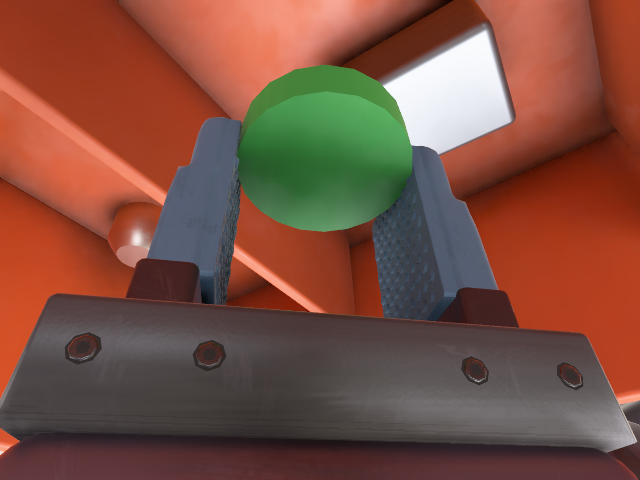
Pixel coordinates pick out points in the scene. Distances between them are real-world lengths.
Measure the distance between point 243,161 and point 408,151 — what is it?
0.143 feet

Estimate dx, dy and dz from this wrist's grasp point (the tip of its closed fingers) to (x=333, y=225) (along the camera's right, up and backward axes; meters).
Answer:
(0.006, -0.014, 0.002)

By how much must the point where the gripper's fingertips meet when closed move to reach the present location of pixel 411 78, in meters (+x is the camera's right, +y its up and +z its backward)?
(0.058, 0.081, -0.123)

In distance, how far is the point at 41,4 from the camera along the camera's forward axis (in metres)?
0.205

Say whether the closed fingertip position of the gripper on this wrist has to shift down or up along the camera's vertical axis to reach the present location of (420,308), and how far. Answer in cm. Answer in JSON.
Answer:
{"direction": "down", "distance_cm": 3.5}

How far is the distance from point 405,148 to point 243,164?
43 millimetres

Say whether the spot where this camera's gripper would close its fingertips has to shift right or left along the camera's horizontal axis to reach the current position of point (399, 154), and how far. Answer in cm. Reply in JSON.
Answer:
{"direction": "right", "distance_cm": 2.2}

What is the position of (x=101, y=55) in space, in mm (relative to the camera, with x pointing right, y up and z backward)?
(-122, 103, -227)

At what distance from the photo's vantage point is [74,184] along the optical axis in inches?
14.77

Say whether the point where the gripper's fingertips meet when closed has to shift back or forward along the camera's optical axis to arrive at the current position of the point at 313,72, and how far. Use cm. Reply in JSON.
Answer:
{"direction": "back", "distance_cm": 3.0}

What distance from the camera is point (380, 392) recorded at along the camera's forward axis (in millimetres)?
62

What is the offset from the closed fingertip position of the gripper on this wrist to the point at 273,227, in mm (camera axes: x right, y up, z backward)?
(-34, -9, -183)

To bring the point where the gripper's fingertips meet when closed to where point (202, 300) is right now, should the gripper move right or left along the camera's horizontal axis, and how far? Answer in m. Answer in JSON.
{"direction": "left", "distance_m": 0.023}

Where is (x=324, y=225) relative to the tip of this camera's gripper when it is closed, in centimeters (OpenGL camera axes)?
(0.3, -1.4, 0.2)

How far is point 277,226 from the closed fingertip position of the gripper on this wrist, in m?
0.191

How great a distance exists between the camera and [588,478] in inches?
2.34

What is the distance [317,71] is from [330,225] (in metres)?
0.046

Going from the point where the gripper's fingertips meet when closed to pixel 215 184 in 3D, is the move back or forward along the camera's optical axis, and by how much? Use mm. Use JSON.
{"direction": "back", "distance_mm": 36}

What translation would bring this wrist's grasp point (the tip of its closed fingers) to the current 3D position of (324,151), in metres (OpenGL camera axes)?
(0.003, 0.004, 0.024)

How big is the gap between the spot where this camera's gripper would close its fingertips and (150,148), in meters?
0.143
